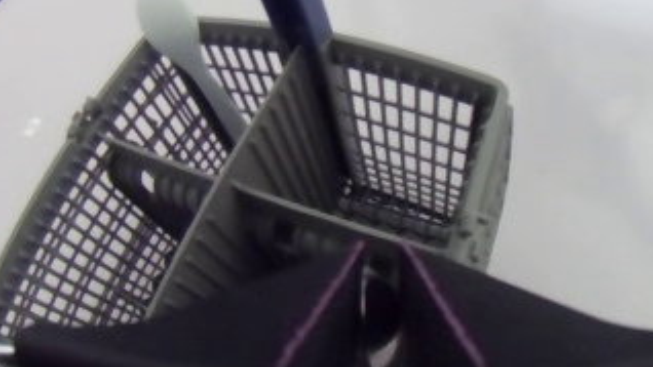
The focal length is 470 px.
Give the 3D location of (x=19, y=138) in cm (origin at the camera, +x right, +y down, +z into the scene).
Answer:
(-27.2, -3.4, 34.5)

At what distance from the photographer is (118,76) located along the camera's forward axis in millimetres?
176

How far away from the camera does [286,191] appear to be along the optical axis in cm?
18.1

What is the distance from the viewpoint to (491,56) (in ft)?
0.960

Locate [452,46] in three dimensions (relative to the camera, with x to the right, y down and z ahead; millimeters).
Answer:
(86, -95, 303)

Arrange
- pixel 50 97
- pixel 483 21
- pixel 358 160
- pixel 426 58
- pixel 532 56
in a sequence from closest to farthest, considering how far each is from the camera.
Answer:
pixel 426 58 → pixel 358 160 → pixel 532 56 → pixel 483 21 → pixel 50 97

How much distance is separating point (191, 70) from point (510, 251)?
18.0cm

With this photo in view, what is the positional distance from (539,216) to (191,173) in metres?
0.181

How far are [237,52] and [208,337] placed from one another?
0.498 feet

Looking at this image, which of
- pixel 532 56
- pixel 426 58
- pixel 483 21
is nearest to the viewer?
pixel 426 58

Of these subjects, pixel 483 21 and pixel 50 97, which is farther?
pixel 50 97

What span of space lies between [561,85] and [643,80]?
6.6 centimetres

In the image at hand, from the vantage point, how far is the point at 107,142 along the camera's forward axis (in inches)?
6.72

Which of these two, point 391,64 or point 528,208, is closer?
point 391,64

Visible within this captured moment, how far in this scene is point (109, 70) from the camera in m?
0.359

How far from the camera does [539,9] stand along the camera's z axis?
30.8 cm

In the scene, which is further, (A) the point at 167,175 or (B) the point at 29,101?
(B) the point at 29,101

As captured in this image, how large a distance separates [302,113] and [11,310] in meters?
0.141

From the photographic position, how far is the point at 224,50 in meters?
0.190

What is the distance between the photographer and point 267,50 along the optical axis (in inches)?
6.81

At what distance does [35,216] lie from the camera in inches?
6.07

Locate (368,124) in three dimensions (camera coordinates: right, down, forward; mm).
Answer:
(18, -25, 196)

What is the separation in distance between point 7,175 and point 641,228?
1.514 feet
